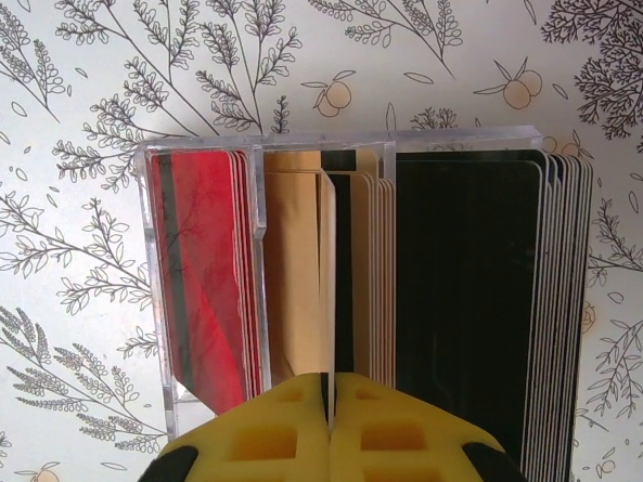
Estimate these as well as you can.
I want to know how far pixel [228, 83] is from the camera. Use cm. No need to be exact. About 15 centimeters
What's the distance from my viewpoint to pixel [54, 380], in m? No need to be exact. About 0.17 meters
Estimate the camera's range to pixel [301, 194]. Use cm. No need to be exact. About 11 centimeters
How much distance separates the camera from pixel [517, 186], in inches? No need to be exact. About 3 inches
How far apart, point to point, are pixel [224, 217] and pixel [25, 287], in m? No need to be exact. About 0.11 meters
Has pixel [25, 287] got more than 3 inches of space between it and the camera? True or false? True
